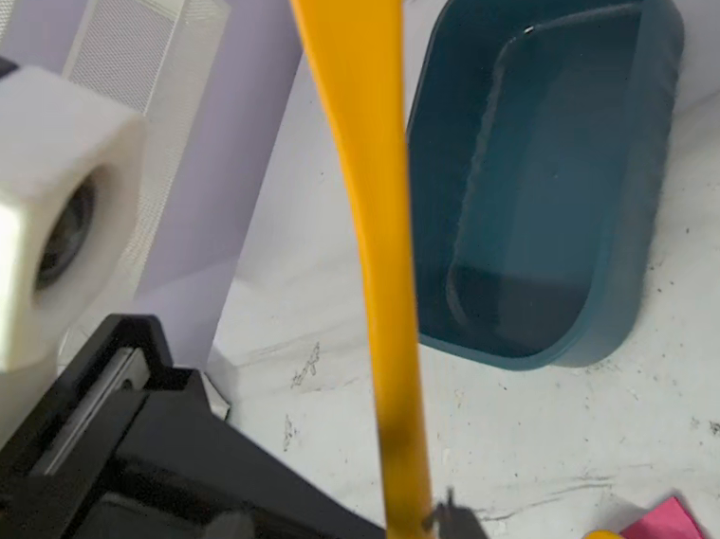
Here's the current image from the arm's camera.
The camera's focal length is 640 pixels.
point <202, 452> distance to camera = 13.7 cm
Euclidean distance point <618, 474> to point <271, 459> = 27.4 cm
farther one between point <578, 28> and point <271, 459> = point <578, 28>
